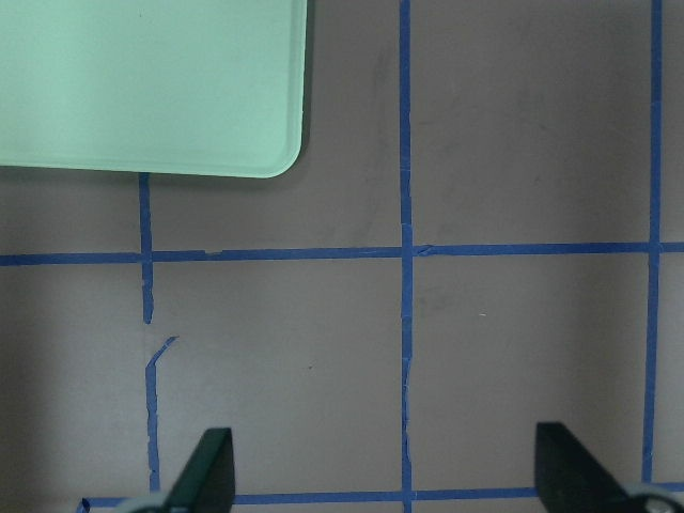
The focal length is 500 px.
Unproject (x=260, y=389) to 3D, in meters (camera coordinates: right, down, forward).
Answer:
(-0.079, 0.125, 0.472)

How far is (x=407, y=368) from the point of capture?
1.553 feet

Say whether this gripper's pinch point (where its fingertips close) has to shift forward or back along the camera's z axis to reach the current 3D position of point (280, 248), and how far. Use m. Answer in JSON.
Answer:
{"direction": "forward", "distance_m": 0.303}

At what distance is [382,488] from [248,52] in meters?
0.430

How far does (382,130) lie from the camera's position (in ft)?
1.503

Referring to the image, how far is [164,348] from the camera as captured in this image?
466 mm

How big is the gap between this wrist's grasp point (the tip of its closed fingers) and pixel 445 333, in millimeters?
323

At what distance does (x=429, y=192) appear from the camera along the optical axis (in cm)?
46.3

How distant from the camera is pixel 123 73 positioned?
448 millimetres

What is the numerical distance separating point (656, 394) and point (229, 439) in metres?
0.484

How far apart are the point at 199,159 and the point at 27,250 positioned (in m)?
0.181

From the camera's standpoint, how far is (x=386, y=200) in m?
0.463

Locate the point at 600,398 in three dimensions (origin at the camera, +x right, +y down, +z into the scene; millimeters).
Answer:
(248, 135, 479)

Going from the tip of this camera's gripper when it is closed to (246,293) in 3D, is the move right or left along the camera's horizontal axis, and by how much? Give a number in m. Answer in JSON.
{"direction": "left", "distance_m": 0.103}

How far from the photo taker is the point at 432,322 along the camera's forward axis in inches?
18.55

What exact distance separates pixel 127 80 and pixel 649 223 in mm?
502

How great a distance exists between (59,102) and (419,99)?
0.328 metres

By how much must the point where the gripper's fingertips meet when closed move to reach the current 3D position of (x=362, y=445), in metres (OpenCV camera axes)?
(0.006, 0.122, 0.317)

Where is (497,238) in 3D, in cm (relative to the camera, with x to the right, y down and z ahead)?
(14.5, -1.8, 46.7)

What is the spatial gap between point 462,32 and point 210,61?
0.232 m

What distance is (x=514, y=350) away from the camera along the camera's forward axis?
474 mm

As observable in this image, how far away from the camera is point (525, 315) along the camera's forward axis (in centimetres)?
47.2
